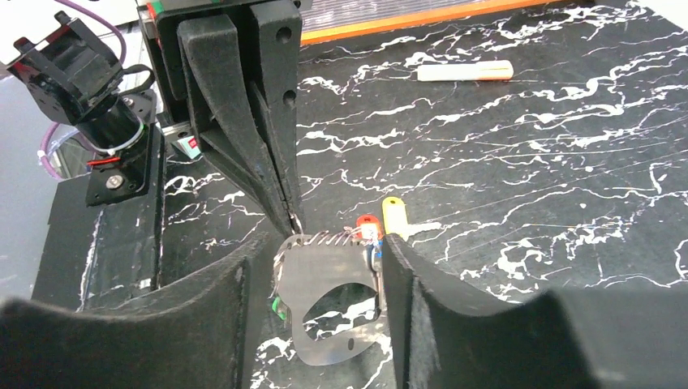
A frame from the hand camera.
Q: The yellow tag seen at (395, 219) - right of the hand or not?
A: Yes.
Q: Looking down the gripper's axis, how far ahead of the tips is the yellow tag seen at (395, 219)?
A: Roughly 120 mm.
